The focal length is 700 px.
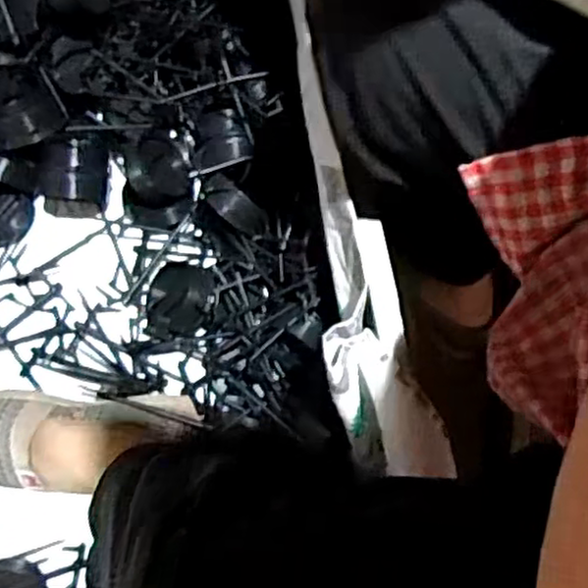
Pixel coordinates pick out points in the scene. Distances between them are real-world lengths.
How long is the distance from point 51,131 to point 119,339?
0.663 ft

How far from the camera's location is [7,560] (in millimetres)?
666

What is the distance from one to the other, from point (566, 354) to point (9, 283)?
52.0cm

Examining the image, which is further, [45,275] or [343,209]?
[45,275]

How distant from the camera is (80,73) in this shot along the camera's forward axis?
2.267ft

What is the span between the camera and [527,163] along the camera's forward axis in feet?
1.286

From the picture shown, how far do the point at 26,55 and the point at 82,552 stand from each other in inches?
18.35

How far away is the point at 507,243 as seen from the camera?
0.429m

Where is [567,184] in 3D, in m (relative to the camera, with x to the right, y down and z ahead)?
(0.155, -0.062, 0.384)

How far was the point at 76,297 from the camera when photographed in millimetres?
686

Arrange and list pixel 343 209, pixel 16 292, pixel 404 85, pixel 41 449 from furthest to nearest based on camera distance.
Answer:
pixel 16 292, pixel 41 449, pixel 343 209, pixel 404 85

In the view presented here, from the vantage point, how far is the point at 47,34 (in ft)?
2.197

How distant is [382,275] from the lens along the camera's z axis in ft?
1.786

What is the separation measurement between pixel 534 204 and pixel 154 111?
17.83 inches

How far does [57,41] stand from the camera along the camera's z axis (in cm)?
68.1

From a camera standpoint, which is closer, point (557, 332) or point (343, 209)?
point (557, 332)

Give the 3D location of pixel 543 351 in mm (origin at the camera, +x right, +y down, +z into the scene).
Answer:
(154, 36, 423)

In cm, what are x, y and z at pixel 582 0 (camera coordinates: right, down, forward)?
(14.9, -15.2, 34.8)

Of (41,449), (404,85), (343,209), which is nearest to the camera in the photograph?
(404,85)

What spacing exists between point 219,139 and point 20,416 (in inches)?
12.05

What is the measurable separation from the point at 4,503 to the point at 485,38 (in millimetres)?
570

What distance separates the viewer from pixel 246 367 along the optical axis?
0.651 m
